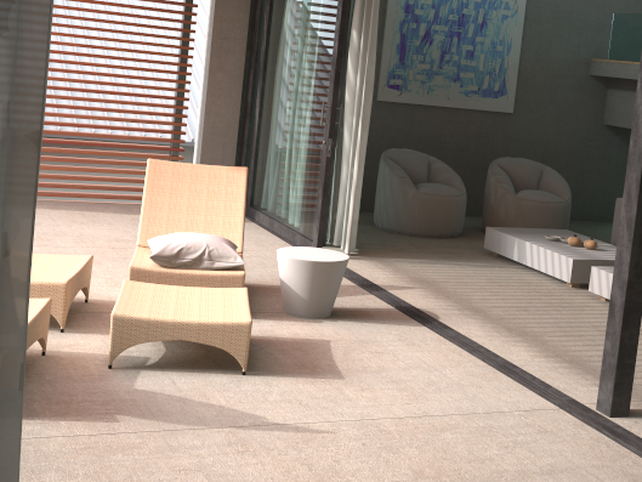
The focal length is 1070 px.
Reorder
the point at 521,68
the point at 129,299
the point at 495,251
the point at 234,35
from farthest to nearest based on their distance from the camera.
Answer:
1. the point at 521,68
2. the point at 234,35
3. the point at 495,251
4. the point at 129,299

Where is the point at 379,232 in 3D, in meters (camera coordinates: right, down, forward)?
(0.57, -0.08, 10.52)

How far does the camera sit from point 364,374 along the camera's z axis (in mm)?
5881

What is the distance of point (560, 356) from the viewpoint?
21.4 ft

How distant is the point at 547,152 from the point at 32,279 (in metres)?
7.73

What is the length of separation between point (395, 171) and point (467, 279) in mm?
2210

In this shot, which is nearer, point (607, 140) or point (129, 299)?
point (129, 299)

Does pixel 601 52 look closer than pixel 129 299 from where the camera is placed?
No

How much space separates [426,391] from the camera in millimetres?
5673

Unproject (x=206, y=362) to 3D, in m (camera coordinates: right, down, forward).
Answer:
(-0.60, 0.64, 5.87)

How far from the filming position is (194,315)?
572 centimetres

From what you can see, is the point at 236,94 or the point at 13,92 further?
the point at 236,94

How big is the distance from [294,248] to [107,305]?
1.23 m

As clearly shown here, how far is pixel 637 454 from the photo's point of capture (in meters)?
4.97

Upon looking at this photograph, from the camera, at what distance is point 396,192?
34.3ft

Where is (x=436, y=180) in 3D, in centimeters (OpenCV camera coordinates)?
(118, -62, 1092)

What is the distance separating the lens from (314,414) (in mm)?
5182

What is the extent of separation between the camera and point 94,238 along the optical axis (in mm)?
8964

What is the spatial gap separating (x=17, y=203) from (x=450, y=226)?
845 cm

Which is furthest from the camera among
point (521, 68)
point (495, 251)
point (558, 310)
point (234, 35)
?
point (521, 68)

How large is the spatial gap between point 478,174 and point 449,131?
0.64 m

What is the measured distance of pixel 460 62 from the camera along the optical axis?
1180cm

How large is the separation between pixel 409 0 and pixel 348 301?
4.98 metres
